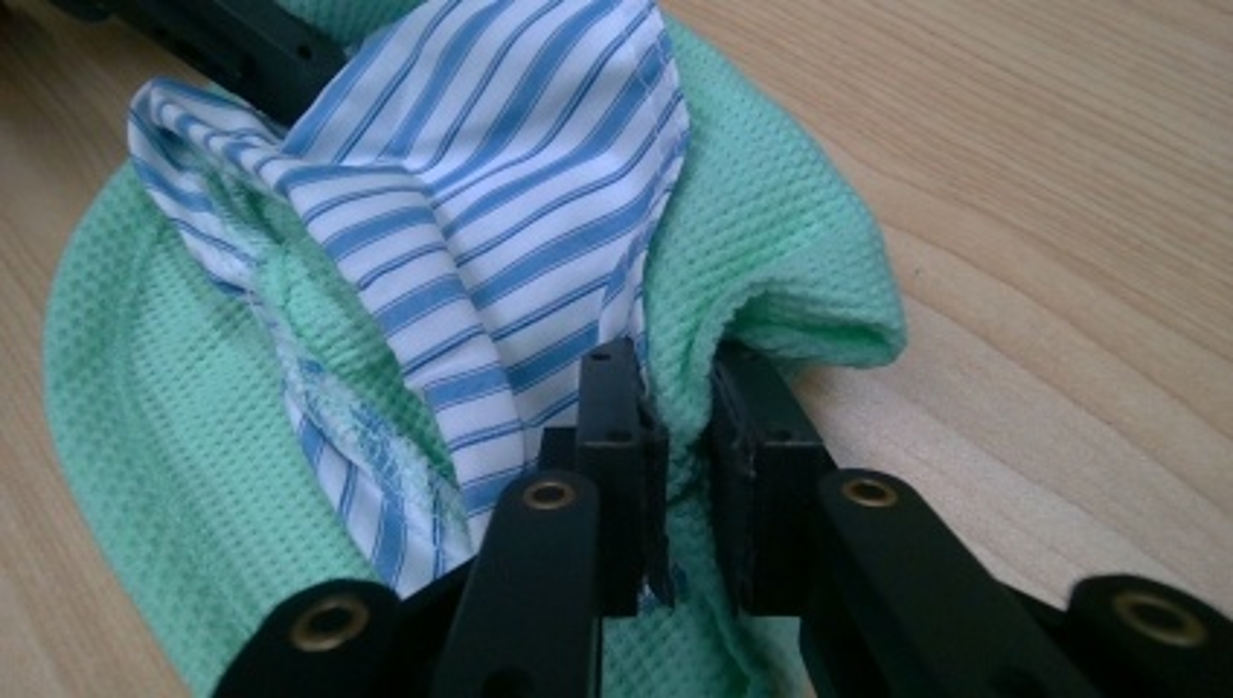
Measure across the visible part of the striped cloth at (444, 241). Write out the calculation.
True span ≈ 7.3 cm
Opposite edges: (274, 341), (683, 102)
Span in pixels = √((683 − 274)² + (341 − 102)²) = 474 px
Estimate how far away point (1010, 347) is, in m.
0.119
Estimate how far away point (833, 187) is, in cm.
9.5
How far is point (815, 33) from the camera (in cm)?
15.5
